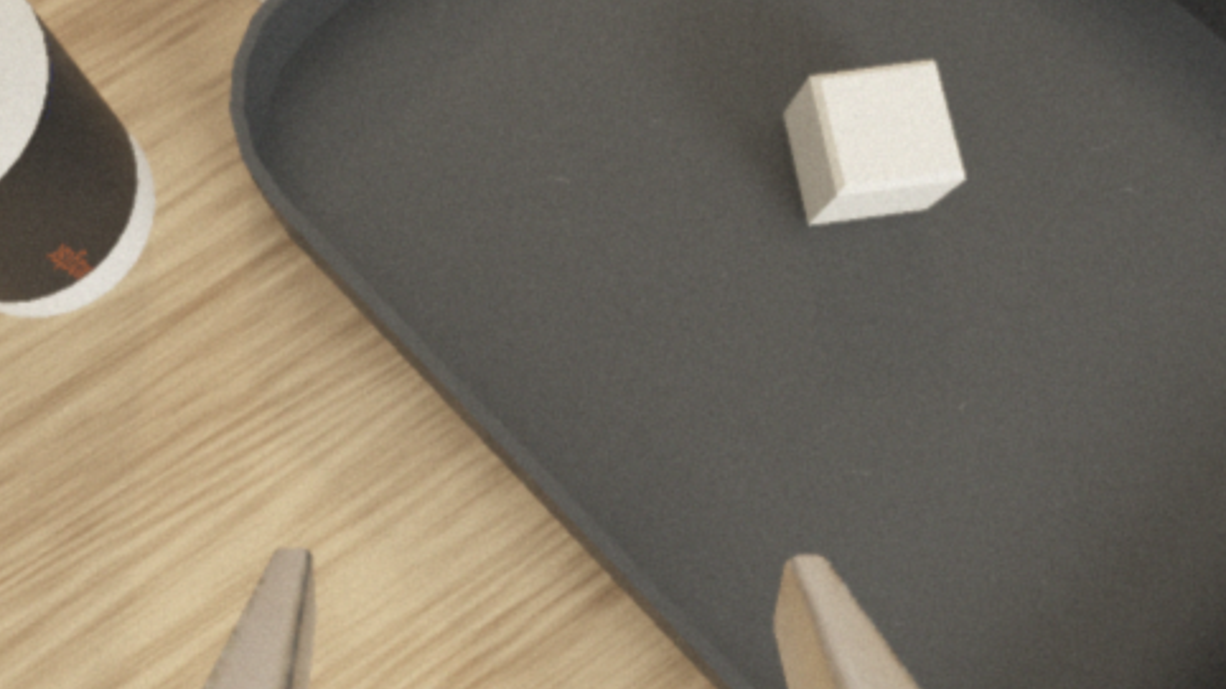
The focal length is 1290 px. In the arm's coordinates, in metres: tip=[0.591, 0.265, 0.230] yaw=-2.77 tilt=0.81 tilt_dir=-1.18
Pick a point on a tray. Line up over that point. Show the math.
Tray: at (670, 255)
Spot straight below the gripper: (504, 574)
Gap right in the picture ≈ 0.034 m
Gap up in the picture ≈ 0.063 m
Picture right, in the arm's axes = (cos(yaw), sin(yaw)) = (cos(-2.77), sin(-2.77)) = (-0.932, -0.363)
Picture up, in the arm's axes = (-sin(yaw), cos(yaw)) = (0.363, -0.932)
Move = gap right * picture right + gap up * picture up = 0.034 * (-0.932, -0.363) + 0.063 * (0.363, -0.932) = (-0.009, -0.071) m
Goal = tip + move = (0.591, 0.265) + (-0.009, -0.071) = (0.582, 0.194) m
Length of the move = sqrt((-0.009)^2 + (-0.071)^2) = 0.072 m
Already lined up (within 0.02 m)? 0.072 >= 0.02, so no
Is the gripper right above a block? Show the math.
Block: at (873, 143)
Spot straight below the gripper: (504, 574)
Gap right in the picture ≈ 0.069 m
Gap up in the picture ≈ 0.079 m
Picture right, in the arm's axes = (cos(yaw), sin(yaw)) = (cos(-2.77), sin(-2.77)) = (-0.932, -0.363)
Picture up, in the arm's axes = (-sin(yaw), cos(yaw)) = (0.363, -0.932)
Move = gap right * picture right + gap up * picture up = 0.069 * (-0.932, -0.363) + 0.079 * (0.363, -0.932) = (-0.036, -0.099) m
Goal = tip + move = (0.591, 0.265) + (-0.036, -0.099) = (0.555, 0.166) m
Length of the move = sqrt((-0.036)^2 + (-0.099)^2) = 0.105 m
Lined up (within 0.02 m)? 0.105 >= 0.02, so no
